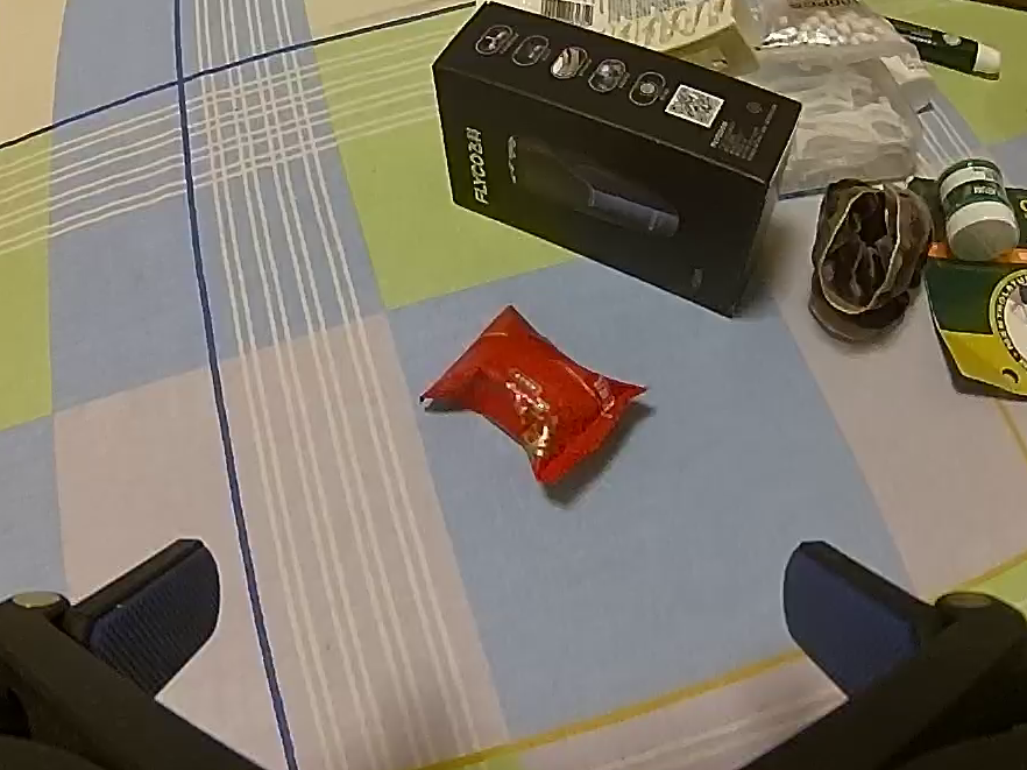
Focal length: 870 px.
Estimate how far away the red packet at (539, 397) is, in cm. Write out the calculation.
True span ≈ 5.8 cm
Endpoints: (468, 348), (603, 442)
Apparent span = √((603 − 468)² + (442 − 348)²) = 165 px
Distance from the camera = focal length × true span / apparent span = 870 × 5.8 / 165 = 30.6 cm
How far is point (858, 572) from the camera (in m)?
0.120
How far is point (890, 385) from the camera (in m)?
0.307
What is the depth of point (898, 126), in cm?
34.1
